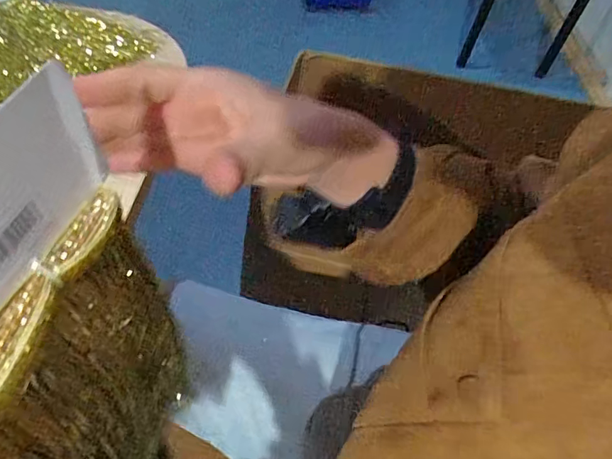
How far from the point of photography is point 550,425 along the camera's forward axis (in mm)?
261

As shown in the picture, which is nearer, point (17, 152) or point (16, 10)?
point (17, 152)

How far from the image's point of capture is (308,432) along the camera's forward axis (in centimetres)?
49.0

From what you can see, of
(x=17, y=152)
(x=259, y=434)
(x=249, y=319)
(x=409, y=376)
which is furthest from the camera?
(x=249, y=319)

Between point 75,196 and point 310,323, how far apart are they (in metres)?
0.414

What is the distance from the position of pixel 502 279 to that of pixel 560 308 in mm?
31

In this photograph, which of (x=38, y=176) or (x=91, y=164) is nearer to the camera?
(x=38, y=176)

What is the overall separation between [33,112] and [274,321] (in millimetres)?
436

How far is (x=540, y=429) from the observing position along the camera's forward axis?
26.3cm

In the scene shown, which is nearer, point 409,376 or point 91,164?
point 91,164

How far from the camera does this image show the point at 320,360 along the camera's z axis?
0.527 metres

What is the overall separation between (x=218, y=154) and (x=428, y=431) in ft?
0.687

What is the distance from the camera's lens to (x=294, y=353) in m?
0.532

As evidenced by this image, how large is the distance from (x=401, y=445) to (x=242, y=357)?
0.817 ft

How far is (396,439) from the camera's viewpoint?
0.312 metres

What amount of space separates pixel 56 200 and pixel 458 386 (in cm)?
23.9

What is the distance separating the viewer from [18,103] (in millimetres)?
141

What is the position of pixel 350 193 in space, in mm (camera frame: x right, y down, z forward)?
(29, -25, 325)

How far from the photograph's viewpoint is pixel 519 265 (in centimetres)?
27.8

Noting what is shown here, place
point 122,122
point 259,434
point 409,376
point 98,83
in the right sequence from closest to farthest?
point 98,83 < point 122,122 < point 409,376 < point 259,434

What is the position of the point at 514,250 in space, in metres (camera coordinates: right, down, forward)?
(0.114, 0.011, 0.281)

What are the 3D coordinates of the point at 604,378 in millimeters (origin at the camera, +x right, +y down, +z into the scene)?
(141, 70, 251)

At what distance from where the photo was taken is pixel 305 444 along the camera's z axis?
0.486 m
